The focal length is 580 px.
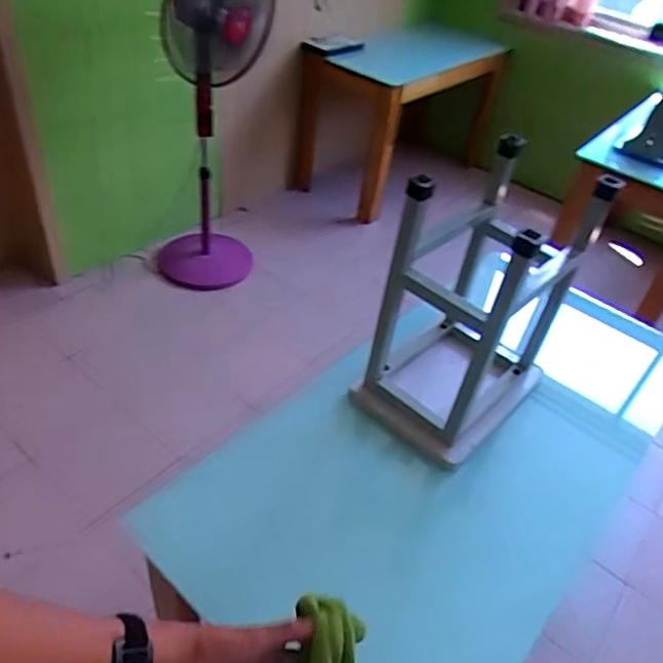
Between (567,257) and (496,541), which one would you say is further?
(496,541)

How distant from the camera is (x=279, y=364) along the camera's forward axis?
2.235 metres

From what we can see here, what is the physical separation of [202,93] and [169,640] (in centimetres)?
184.6

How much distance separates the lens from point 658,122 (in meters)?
2.182

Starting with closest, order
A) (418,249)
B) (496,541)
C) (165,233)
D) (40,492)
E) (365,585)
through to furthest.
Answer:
(418,249)
(365,585)
(496,541)
(40,492)
(165,233)

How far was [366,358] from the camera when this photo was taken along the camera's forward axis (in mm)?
1063

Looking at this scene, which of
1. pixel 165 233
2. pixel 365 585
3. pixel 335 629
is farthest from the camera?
pixel 165 233

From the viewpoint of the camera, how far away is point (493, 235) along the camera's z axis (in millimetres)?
1080

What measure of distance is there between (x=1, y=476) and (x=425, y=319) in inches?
59.30

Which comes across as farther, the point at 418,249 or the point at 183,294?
the point at 183,294

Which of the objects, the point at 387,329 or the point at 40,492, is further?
the point at 40,492

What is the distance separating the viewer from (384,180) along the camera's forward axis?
2.804m

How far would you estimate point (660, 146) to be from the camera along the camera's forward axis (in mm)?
2194

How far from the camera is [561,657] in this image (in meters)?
1.459

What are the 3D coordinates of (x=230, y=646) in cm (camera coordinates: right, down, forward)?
(-9.1, 28.4, 52.2)

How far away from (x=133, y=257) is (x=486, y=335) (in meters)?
1.953

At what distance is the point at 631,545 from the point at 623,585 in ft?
0.479

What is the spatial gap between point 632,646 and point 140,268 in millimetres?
2149

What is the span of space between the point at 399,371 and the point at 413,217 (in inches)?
15.97

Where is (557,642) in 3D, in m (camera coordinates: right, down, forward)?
(0.573, 0.788, 1.462)

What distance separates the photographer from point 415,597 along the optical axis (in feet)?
3.834

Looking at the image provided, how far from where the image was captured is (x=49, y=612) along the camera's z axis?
445 mm

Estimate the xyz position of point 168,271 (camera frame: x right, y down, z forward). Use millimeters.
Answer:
(-685, -253, 2433)
